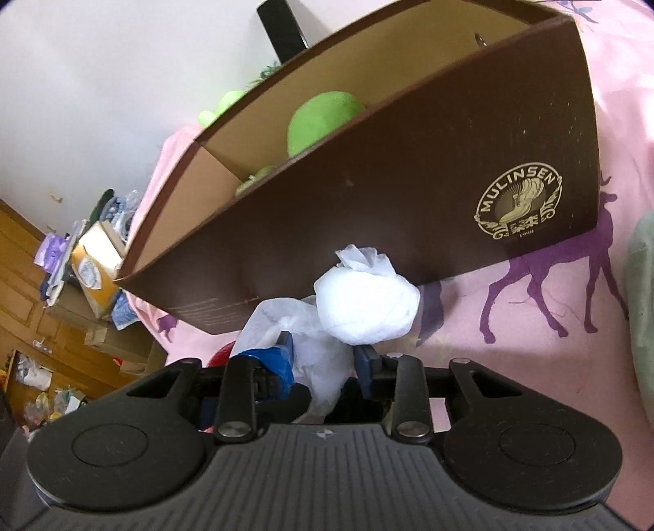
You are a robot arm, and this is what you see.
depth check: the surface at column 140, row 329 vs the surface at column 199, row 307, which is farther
The surface at column 140, row 329.
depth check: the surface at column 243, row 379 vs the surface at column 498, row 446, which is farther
The surface at column 243, row 379.
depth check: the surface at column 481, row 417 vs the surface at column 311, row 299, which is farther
The surface at column 311, row 299.
